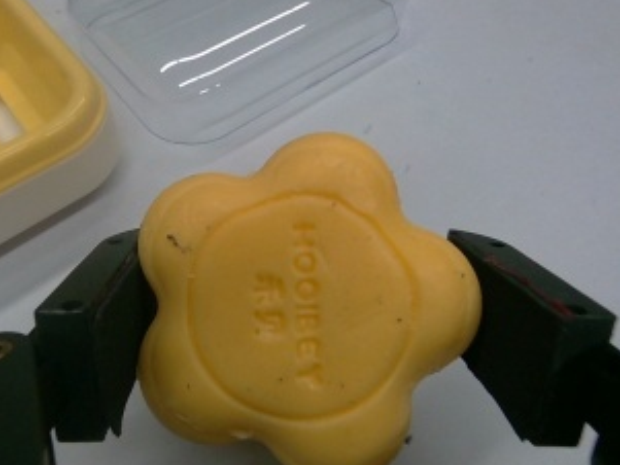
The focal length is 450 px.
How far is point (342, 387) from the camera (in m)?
0.069
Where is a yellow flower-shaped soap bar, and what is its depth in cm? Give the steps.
Location: (318, 295)
Endpoints: (159, 305), (478, 305)
Span in the image = 478 - 159 = 319 px
Actual span ~ 5.4 cm
Distance = focal length * actual span / span in the image = 450 * 5.4 / 319 = 7.6 cm
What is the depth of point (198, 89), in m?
0.181
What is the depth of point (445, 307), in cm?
7.1
